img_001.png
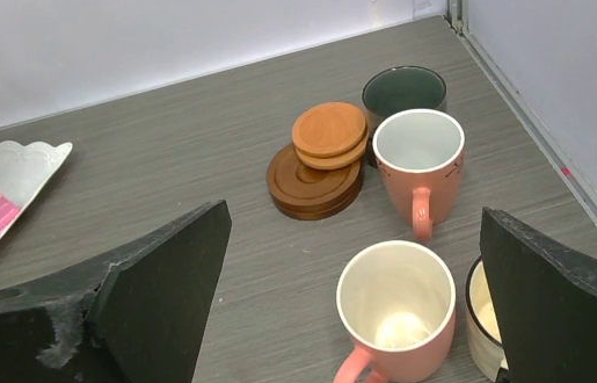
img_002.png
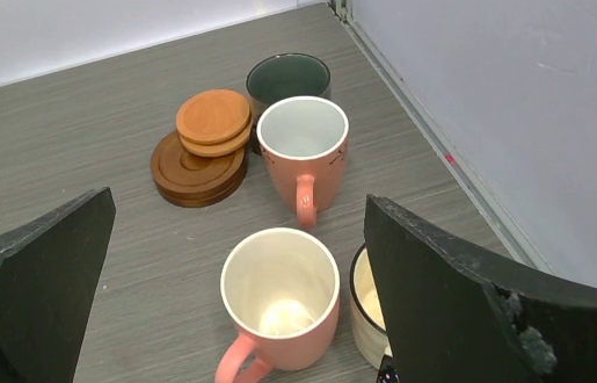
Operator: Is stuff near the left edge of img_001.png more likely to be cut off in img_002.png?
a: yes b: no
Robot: a
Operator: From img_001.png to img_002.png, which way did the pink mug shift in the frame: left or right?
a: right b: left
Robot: b
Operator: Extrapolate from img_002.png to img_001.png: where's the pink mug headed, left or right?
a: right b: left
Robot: a
